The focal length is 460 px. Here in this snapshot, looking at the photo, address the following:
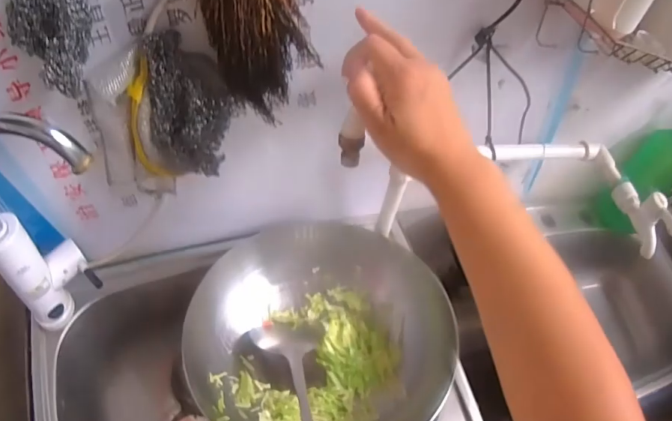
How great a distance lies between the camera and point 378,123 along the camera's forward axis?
300 mm

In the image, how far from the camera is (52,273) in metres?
0.459

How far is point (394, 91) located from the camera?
11.52 inches

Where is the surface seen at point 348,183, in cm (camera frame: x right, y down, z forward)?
(1.7, -3.7, 64.5)

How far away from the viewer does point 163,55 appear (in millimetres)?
370

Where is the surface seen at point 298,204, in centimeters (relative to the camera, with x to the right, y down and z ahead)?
(-5.3, -0.9, 66.3)

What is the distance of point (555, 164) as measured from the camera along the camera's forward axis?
742mm

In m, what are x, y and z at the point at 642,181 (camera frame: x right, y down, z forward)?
(0.527, -0.073, 0.675)

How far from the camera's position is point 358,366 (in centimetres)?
56.4

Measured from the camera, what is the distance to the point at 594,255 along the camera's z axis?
760mm

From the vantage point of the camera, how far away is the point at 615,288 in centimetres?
75.2

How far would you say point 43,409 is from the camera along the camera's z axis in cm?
42.8

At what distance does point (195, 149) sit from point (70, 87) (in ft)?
0.426
